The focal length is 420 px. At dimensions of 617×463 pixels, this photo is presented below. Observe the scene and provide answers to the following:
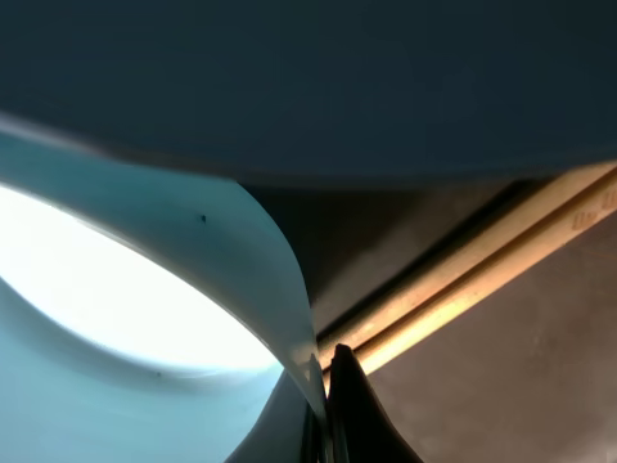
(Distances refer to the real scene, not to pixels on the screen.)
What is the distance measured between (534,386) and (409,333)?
5.1 centimetres

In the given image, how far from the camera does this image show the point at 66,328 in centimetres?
14.0

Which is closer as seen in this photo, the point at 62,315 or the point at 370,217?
the point at 370,217

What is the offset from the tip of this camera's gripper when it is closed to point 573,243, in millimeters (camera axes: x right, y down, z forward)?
(66, -31, 9)

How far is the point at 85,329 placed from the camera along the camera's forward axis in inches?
5.50

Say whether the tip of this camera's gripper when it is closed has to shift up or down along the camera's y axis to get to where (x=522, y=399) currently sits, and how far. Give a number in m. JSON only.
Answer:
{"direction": "down", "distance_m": 0.023}

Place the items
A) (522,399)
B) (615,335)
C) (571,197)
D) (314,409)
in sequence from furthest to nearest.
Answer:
(522,399), (615,335), (571,197), (314,409)

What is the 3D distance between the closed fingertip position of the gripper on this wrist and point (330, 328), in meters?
0.034

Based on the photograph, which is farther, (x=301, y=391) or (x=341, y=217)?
(x=341, y=217)

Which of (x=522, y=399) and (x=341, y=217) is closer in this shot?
(x=341, y=217)

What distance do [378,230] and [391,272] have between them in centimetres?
1.4

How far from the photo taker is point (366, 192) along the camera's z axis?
10.0 centimetres

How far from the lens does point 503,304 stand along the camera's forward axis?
0.117m

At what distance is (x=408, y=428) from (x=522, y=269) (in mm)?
83

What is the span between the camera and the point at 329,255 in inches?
4.42

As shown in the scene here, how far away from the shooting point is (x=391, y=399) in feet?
0.481

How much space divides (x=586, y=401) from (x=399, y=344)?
2.81 inches

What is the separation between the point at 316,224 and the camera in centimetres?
10.7

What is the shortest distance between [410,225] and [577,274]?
0.157ft

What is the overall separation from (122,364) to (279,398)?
9.4 cm

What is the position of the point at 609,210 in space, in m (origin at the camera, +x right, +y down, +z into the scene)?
(0.072, -0.005, 0.097)

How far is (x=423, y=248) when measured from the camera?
10.8 centimetres

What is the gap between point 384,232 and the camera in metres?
0.106

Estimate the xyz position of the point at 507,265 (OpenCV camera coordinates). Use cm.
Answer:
(5.2, 0.9, 10.7)

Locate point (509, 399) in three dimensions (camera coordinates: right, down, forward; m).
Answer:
(0.069, 0.058, 0.141)

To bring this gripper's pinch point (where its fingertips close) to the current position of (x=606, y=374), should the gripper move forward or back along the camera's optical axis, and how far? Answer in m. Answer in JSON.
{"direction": "forward", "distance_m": 0.036}

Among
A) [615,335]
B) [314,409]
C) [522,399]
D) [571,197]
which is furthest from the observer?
[522,399]
